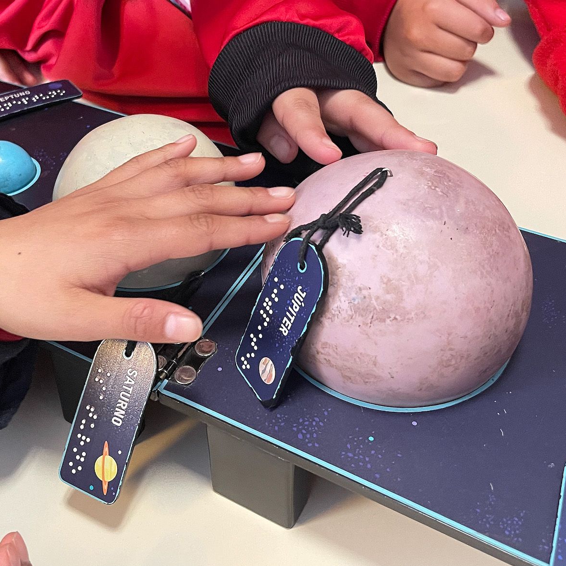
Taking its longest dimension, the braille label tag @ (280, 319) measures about 70 mm.
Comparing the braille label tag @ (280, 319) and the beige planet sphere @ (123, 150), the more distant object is the beige planet sphere.
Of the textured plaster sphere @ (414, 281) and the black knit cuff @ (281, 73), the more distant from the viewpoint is the black knit cuff.
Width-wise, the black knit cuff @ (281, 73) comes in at 92 mm.
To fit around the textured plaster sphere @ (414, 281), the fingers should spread 114 mm.
